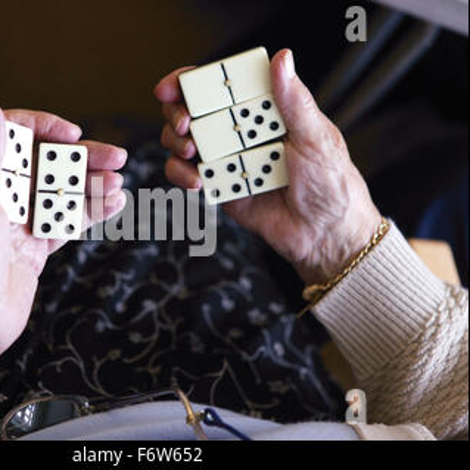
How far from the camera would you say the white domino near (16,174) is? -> Depth: 492 mm.
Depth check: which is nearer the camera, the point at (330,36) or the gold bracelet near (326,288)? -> The gold bracelet near (326,288), it seems.
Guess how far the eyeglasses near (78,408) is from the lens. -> Looks like 496 mm.
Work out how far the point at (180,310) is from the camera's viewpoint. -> 579 mm or so.
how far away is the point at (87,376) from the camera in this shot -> 527 mm from the camera.
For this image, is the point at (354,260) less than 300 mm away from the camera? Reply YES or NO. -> NO.
